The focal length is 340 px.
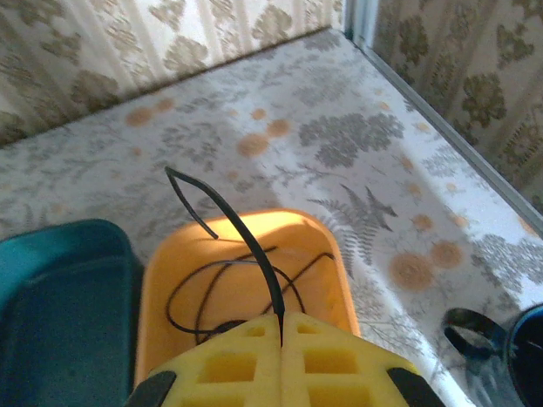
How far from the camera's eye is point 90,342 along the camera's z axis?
323mm

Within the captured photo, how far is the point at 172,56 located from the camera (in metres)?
0.497

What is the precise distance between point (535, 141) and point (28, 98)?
630 mm

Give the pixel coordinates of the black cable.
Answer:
(257,247)

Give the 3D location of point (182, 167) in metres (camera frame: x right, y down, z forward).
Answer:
(-0.111, -0.045, 0.428)

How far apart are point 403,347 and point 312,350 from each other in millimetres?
264

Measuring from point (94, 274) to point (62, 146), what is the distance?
0.715 feet

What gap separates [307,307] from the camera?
0.317 metres

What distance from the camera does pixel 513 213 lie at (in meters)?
0.345

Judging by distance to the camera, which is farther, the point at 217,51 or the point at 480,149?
the point at 217,51

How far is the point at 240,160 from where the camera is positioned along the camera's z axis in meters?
0.423

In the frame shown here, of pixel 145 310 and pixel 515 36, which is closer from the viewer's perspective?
pixel 145 310

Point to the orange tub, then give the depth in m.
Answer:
(156, 308), 0.281 m

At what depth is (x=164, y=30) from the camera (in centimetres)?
46.6

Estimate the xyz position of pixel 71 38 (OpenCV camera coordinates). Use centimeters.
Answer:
(-25.4, -20.9, 42.9)

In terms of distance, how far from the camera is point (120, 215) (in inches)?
15.77

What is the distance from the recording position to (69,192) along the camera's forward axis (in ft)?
1.405

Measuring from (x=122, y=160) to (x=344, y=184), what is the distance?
28.6 cm

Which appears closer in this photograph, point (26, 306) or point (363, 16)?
point (26, 306)
